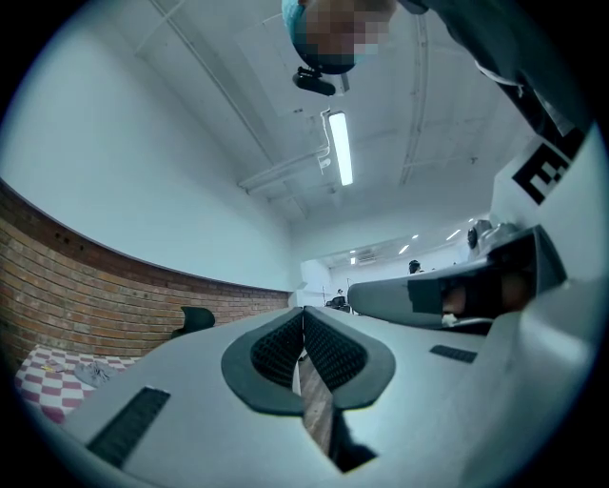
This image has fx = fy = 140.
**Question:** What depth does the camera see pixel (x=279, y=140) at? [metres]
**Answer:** 1.650

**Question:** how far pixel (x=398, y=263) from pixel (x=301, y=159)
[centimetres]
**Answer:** 509.7

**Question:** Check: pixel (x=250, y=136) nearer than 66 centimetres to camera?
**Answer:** no

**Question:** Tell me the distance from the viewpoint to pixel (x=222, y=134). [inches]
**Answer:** 53.5

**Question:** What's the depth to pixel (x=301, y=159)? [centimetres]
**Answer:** 152.2

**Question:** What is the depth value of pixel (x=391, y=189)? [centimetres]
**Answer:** 278.9

